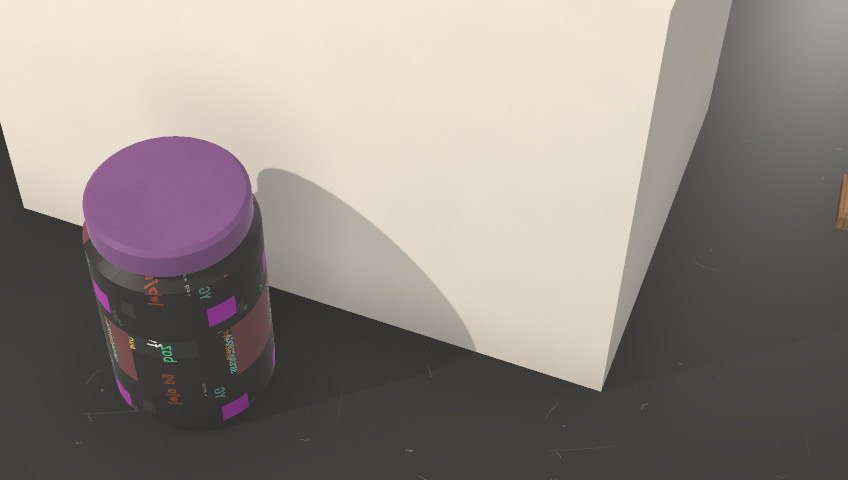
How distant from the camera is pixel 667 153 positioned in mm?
631

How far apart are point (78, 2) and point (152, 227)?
108 millimetres

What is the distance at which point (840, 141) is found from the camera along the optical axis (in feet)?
2.515

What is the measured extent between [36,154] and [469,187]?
0.225 metres

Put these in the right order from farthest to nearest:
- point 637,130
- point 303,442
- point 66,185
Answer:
point 66,185
point 303,442
point 637,130

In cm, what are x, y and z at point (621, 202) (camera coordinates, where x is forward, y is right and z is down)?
(56.6, 7.7, -1.5)

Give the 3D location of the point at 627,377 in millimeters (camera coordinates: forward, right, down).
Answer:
(663, 93, 63)

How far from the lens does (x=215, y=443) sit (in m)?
0.635

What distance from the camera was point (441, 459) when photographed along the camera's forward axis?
63.2 cm

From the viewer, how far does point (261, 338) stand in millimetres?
623

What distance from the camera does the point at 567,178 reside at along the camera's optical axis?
568mm

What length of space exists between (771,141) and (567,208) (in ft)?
0.747

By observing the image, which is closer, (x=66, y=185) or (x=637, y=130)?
(x=637, y=130)

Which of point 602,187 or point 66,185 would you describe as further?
point 66,185

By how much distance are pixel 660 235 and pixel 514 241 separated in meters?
0.139

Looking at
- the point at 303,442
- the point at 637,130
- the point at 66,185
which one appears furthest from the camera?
the point at 66,185

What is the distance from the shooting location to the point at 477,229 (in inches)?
23.99

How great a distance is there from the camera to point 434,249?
629 millimetres

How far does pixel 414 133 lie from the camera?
58.2cm

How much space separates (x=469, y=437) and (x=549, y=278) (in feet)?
0.269

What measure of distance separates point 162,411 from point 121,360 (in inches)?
1.19

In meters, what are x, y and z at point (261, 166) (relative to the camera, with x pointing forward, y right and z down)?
(0.633, -0.071, -0.032)
